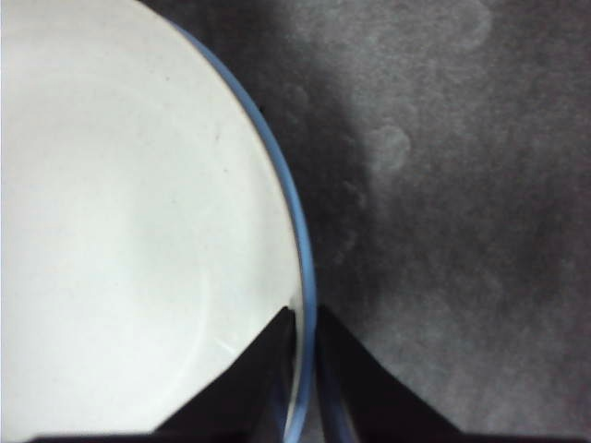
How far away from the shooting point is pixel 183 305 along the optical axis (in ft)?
0.500

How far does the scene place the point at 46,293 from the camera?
0.169 m

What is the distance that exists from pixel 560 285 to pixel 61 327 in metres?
0.179

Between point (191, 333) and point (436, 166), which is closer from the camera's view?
point (436, 166)

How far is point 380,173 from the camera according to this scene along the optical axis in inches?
5.34

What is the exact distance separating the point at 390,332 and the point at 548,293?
0.156 ft

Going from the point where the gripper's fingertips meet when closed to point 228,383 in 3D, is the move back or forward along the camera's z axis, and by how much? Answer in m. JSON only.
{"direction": "back", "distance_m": 0.043}

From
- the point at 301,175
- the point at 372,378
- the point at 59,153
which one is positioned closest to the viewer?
the point at 372,378

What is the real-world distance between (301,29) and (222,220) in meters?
0.071

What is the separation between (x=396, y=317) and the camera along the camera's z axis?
0.441ft

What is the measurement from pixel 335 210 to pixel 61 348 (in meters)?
0.124

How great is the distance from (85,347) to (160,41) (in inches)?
4.68

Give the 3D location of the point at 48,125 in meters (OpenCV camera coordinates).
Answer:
(-0.100, -0.038, 0.165)

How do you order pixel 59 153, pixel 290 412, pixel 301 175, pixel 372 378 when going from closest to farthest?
pixel 372 378, pixel 290 412, pixel 301 175, pixel 59 153

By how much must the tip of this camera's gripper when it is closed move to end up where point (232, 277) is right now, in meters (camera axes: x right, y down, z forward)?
(-0.025, -0.010, 0.021)

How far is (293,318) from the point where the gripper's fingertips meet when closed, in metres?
0.011

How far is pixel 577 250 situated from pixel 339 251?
0.069m

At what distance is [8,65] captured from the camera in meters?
0.164

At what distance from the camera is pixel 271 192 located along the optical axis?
0.431 ft

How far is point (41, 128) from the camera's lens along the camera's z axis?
0.166m

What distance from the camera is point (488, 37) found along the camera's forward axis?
12.6 centimetres

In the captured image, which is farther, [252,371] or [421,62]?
[421,62]

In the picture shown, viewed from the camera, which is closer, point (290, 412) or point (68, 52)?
point (290, 412)

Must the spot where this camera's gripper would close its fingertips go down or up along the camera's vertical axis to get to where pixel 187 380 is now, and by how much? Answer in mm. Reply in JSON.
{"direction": "down", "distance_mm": 28}

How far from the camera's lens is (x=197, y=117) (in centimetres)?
14.1

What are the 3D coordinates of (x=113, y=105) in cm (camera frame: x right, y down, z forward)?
(-7.1, -4.3, 15.6)

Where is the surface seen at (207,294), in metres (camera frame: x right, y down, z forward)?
(-0.034, 0.027, 0.149)
